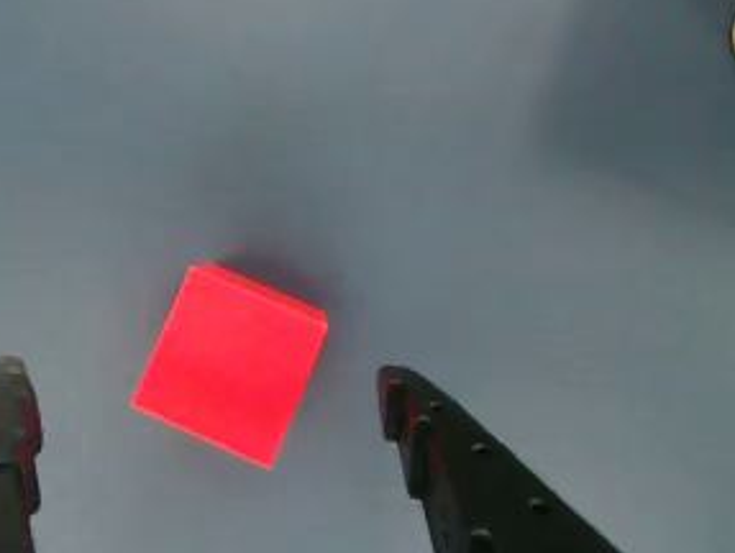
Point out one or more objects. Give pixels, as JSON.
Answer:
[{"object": "red cube", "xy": [231, 364]}]

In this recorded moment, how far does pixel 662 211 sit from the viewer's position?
20.6 cm

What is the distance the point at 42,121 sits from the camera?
0.177 meters

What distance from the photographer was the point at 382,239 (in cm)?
19.4

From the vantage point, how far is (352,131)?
0.628 ft

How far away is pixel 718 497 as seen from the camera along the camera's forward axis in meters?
0.211

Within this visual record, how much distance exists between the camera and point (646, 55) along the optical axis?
203 mm

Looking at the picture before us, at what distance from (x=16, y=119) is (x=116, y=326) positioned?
7.1 cm

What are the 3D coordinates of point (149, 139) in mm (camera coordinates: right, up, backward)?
(-67, 41, -182)

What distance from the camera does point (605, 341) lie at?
0.205 m

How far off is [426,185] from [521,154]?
0.031m

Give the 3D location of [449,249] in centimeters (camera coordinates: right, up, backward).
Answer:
(2.4, 0.9, -19.7)

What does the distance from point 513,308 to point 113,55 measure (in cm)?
14.4

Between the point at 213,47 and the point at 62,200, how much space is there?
2.62 inches

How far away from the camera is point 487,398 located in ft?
0.657
